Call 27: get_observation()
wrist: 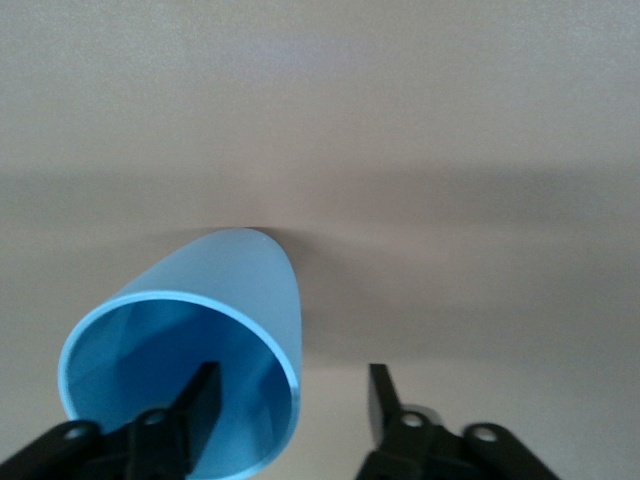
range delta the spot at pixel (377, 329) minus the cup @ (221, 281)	10.2 centimetres
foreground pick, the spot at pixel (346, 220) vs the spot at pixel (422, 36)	the spot at pixel (422, 36)
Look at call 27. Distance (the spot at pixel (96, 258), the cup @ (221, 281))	13.6 centimetres
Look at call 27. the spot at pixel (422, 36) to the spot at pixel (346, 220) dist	9.6 centimetres
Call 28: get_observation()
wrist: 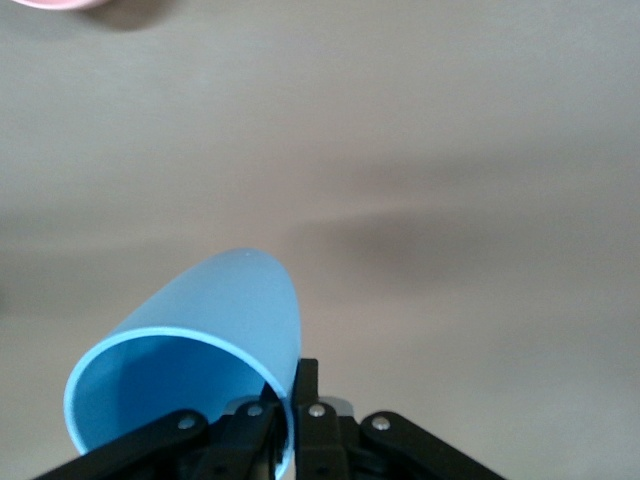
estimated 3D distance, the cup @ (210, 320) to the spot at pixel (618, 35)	42.8 centimetres
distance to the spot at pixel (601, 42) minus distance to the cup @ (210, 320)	22.7 centimetres
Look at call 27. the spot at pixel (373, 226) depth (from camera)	21.2 centimetres
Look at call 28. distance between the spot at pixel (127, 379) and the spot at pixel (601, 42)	44.6 centimetres
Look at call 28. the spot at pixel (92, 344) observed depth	43.7 centimetres
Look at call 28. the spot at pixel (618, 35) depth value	34.3 centimetres
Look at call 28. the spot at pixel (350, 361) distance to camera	45.4 centimetres
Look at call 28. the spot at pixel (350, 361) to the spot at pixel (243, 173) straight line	24.7 centimetres
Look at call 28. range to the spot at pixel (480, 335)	44.6 centimetres
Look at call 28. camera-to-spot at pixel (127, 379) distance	15.3 centimetres
